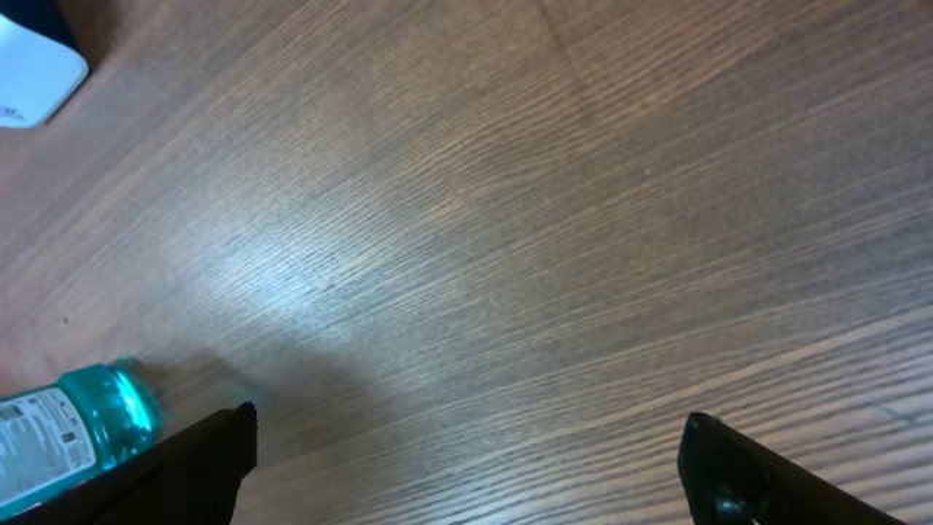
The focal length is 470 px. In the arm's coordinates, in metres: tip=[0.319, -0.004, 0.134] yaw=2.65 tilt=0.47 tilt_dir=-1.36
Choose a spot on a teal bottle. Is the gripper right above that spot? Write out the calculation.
Teal bottle: at (79, 423)
Spot straight below the gripper: (555, 311)
Gap right in the picture ≈ -0.289 m
Gap up in the picture ≈ -0.082 m
Picture right, in the arm's axes = (cos(yaw), sin(yaw)) = (cos(2.65), sin(2.65)) = (-0.882, 0.472)
Picture up, in the arm's axes = (-sin(yaw), cos(yaw)) = (-0.472, -0.882)
Move = gap right · picture right + gap up · picture up = -0.289 · (-0.882, 0.472) + (-0.082) · (-0.472, -0.882) = (0.294, -0.064) m
Goal = tip + move = (0.319, -0.004) + (0.294, -0.064) = (0.613, -0.068) m
Length of the move = √(0.294² + (-0.064)²) = 0.301 m
Lined up (within 0.02 m)? 0.301 ≥ 0.02, so no
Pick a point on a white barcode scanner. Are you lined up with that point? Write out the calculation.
White barcode scanner: at (44, 64)
Spot straight below the gripper: (555, 311)
Gap right in the picture ≈ -0.326 m
Gap up in the picture ≈ 0.145 m
Picture right, in the arm's axes = (cos(yaw), sin(yaw)) = (cos(2.65), sin(2.65)) = (-0.882, 0.472)
Picture up, in the arm's axes = (-sin(yaw), cos(yaw)) = (-0.472, -0.882)
Move = gap right · picture right + gap up · picture up = -0.326 · (-0.882, 0.472) + 0.145 · (-0.472, -0.882) = (0.219, -0.282) m
Goal = tip + move = (0.319, -0.004) + (0.219, -0.282) = (0.538, -0.286) m
Length of the move = √(0.219² + (-0.282)²) = 0.357 m
Lined up (within 0.02 m)? 0.357 ≥ 0.02, so no
